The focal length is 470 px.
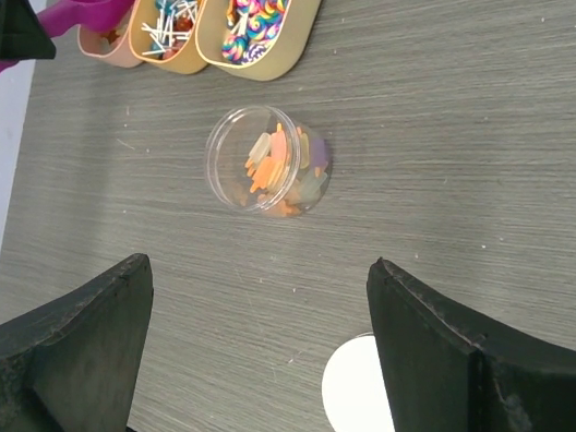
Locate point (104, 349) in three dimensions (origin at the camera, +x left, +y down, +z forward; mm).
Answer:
(41, 30, 104)

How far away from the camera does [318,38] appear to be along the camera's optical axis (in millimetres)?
406

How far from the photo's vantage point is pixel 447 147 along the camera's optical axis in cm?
33.4

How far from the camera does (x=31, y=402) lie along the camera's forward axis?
72 mm

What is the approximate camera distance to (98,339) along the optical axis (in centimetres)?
10.1

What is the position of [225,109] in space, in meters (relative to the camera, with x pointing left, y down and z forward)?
(0.061, -0.103, 0.455)

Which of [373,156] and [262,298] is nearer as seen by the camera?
[373,156]

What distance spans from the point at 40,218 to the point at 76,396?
0.602 meters

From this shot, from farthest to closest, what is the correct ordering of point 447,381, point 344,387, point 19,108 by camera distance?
point 19,108 → point 344,387 → point 447,381

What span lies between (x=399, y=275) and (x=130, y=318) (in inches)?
2.85

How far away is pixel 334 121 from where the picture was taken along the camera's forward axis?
1.268 ft

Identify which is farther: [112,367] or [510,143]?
[510,143]

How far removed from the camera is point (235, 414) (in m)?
0.402

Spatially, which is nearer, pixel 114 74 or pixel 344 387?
pixel 344 387

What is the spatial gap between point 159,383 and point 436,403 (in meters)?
0.415

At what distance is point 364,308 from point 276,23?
0.840 ft

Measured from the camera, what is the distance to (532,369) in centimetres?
6.4

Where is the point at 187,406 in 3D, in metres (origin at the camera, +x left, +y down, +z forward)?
(0.094, 0.176, 0.433)

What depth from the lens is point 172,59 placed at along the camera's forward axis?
44.4cm

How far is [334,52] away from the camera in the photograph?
395mm

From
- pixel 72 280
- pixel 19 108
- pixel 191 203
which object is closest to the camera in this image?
pixel 191 203

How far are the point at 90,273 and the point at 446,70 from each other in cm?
43.3
